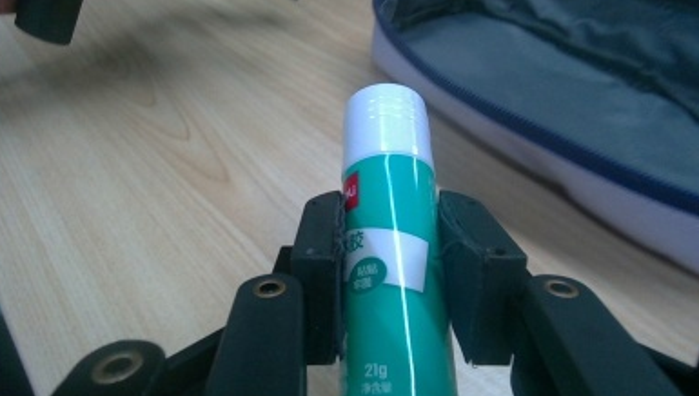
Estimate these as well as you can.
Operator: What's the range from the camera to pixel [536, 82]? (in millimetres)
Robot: Along the camera's viewing axis, pixel [536, 82] is 212 millimeters out.
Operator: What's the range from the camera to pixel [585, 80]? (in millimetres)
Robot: Along the camera's viewing axis, pixel [585, 80] is 212 millimeters out.
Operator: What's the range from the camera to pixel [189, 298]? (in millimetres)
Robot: Along the camera's viewing axis, pixel [189, 298] is 153 millimeters out.
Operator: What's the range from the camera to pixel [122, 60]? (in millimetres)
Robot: Along the camera's viewing axis, pixel [122, 60] is 255 millimeters out.
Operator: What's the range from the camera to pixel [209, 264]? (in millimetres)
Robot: Along the camera's viewing axis, pixel [209, 264] is 161 millimeters out.
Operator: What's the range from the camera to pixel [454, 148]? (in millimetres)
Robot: Along the camera's viewing axis, pixel [454, 148] is 195 millimeters out.
